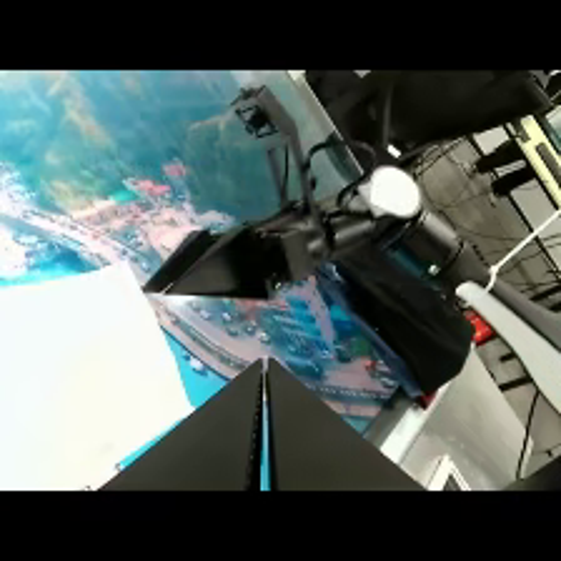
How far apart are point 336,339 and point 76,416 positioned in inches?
18.01

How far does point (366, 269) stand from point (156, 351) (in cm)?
42.4

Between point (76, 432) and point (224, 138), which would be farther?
point (224, 138)

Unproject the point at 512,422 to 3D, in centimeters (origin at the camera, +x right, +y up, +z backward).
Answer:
(51.9, -27.3, -124.5)

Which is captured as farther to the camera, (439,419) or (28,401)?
(439,419)

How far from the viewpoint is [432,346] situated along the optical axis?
3.135 feet

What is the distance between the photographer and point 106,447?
575 millimetres

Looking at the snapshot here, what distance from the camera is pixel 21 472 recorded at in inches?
20.07

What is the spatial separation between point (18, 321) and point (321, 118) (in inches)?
33.86

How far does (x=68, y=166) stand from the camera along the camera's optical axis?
70.3 centimetres

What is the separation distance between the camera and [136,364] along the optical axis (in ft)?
2.102

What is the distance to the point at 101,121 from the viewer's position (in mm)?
775

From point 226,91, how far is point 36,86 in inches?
14.94

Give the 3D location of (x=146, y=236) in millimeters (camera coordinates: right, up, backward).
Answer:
(-140, 65, -735)

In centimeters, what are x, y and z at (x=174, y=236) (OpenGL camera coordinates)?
(-11.2, 6.8, -76.9)

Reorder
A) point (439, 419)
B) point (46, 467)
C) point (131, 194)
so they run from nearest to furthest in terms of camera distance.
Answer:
point (46, 467), point (131, 194), point (439, 419)

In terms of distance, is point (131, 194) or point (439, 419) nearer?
point (131, 194)

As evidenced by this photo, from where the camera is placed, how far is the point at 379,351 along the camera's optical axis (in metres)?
0.978

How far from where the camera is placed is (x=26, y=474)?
1.680 ft

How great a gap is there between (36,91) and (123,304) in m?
0.286

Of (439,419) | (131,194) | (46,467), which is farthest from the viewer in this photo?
(439,419)

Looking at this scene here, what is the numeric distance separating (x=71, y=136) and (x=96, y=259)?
17.1cm

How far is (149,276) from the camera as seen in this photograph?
27.88 inches
